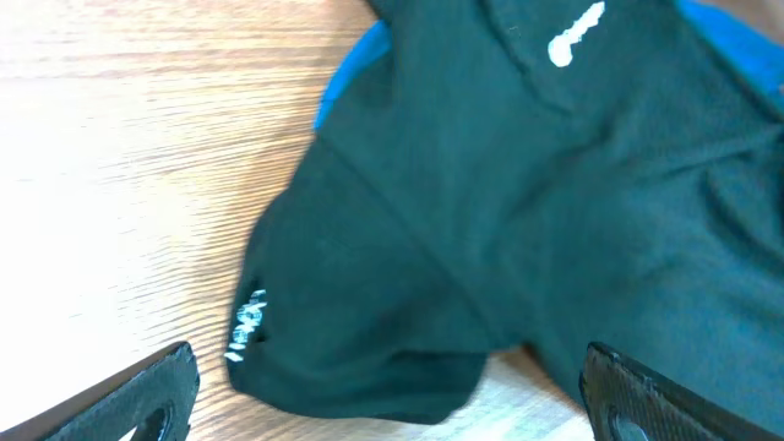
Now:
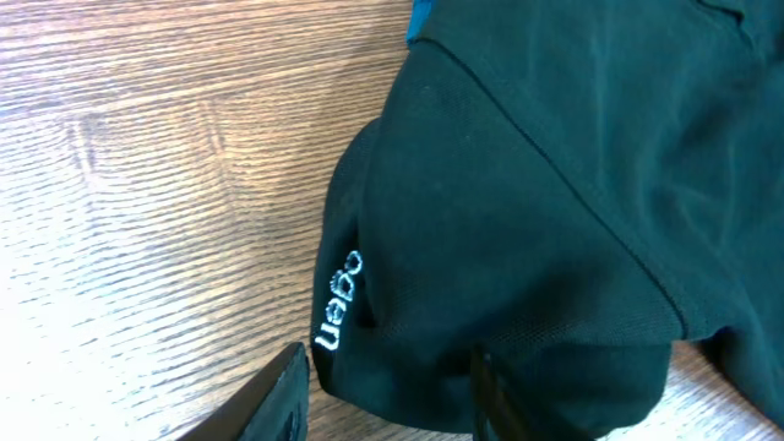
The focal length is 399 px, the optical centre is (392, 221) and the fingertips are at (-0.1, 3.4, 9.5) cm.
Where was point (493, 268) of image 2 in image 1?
[358, 304]
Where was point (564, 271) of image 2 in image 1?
[410, 303]
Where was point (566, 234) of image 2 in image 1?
[413, 277]
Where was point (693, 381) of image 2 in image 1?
[532, 385]
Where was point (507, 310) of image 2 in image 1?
[365, 331]
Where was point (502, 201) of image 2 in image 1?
[367, 255]
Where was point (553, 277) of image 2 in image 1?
[401, 308]
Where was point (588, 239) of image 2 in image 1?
[429, 281]
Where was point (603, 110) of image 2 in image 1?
[451, 187]
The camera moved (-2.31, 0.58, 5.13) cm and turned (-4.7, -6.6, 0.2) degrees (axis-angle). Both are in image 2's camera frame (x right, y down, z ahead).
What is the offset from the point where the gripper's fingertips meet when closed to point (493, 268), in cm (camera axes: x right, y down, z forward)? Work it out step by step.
Match in image 1: (358, 304)
Lens distortion: small
Without the rotation = (358, 304) rotated by (4.7, 6.6, -0.2) degrees = (404, 270)
Parallax in x = 404 - 493 = -89 px
Pixels from centre = 404 - 392 = 12 px
Depth = (focal length * move right - pixels from centre * move ahead) / parallax = (399 * (-2.31) - 12 * 5.13) / (-89) = (-921.69 - 61.56) / (-89) = -983.25 / (-89) = 11.0 cm
Right of the camera = (x - centre x) * depth / focal length = (493 - 392) * 11.0 / 399 = 2.8 cm
Down from the camera = (y - centre y) * depth / focal length = (268 - 221) * 11.0 / 399 = 1.3 cm
Offset = (right, down, depth) - fingertips = (2.8, 1.3, 11.0) - (-0.1, 3.4, 9.5) = (2.9, -2.1, 1.5) cm
If I closed now, would that point be between the fingertips? no
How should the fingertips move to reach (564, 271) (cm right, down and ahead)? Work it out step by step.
Match in image 1: (410, 303)
Lens distortion: small
Without the rotation = (410, 303) rotated by (4.7, 6.6, -0.2) degrees = (456, 270)
Parallax in x = 456 - 564 = -108 px
Pixels from centre = 456 - 392 = 64 px
Depth = (focal length * move right - pixels from centre * move ahead) / parallax = (399 * (-2.31) - 64 * 5.13) / (-108) = (-921.69 - 328.32) / (-108) = -1250.01 / (-108) = 11.6 cm
Right of the camera = (x - centre x) * depth / focal length = (564 - 392) * 11.6 / 399 = 5.0 cm
Down from the camera = (y - centre y) * depth / focal length = (271 - 221) * 11.6 / 399 = 1.5 cm
Offset = (right, down, depth) - fingertips = (5.0, 1.5, 11.6) - (-0.1, 3.4, 9.5) = (5.1, -1.9, 2.1) cm
If I closed now, would that point be between the fingertips? no
